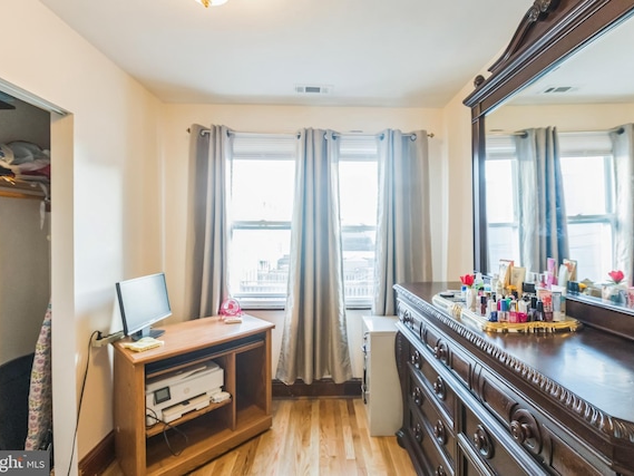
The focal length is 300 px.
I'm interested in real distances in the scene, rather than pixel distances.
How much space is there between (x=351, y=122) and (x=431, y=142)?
702mm

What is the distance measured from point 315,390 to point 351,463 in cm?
76

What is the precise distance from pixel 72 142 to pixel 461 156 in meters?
2.41

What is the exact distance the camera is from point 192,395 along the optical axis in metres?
1.88

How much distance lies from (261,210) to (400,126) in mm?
1380

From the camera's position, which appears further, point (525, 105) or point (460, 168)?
point (460, 168)

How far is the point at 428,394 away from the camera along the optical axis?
1.47 m

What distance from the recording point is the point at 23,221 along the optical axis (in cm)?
195

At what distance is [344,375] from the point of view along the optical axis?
8.00ft

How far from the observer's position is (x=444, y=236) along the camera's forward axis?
248 centimetres

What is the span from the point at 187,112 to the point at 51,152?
44.1 inches

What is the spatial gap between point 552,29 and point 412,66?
90cm

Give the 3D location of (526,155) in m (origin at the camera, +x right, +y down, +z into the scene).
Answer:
(0.96, -0.38, 1.34)

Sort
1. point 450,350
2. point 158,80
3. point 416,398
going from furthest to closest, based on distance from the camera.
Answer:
point 158,80 > point 416,398 > point 450,350

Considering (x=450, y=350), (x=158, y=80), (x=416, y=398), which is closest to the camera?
(x=450, y=350)

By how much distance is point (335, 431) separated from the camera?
6.91ft

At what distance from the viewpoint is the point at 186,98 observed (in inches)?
96.2

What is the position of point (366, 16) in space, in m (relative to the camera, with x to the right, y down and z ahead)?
(0.24, -1.08, 1.46)

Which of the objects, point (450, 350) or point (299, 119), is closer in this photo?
point (450, 350)

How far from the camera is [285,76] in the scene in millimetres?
2057

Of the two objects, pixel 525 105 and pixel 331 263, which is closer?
pixel 525 105

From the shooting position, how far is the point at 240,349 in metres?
2.03

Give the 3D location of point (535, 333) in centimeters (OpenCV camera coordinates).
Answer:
(71, 31, 95)
